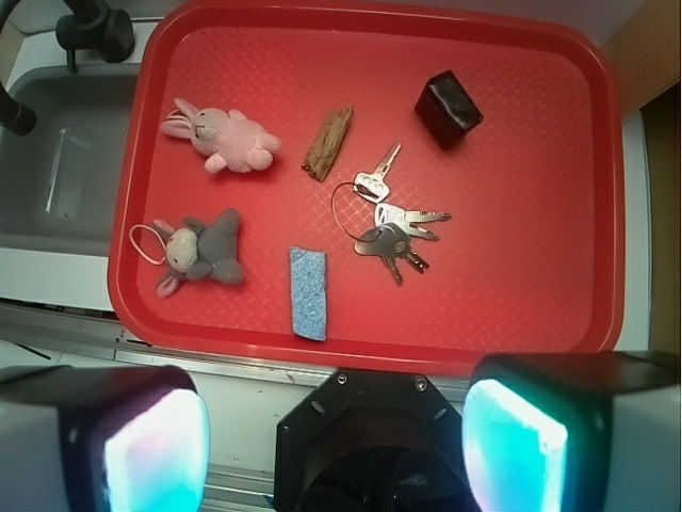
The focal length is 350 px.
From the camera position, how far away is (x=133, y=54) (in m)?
0.317

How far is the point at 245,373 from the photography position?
28.2 centimetres

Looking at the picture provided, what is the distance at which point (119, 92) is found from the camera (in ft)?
1.034

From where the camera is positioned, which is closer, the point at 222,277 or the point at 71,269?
the point at 222,277

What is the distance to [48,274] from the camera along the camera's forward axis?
0.986 ft

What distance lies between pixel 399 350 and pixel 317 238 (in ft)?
0.360

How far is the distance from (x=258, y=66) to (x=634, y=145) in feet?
1.121

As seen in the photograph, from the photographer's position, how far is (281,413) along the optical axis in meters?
0.279

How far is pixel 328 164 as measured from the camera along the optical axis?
28.4 cm

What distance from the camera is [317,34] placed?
0.305m

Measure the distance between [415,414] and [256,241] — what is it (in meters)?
0.180

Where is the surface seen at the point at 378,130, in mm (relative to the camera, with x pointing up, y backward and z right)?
(110, -294, 46)

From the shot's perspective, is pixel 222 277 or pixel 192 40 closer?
pixel 222 277

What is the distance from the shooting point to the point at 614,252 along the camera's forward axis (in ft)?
0.873

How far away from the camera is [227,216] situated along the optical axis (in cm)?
26.9

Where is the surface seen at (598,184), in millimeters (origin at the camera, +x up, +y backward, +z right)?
(65, -281, 232)

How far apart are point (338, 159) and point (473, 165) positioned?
0.113 m

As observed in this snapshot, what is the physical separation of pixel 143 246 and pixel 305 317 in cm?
15.2

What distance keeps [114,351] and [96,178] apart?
0.511 feet

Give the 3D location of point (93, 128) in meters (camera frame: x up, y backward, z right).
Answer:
(0.124, -0.314, -0.216)
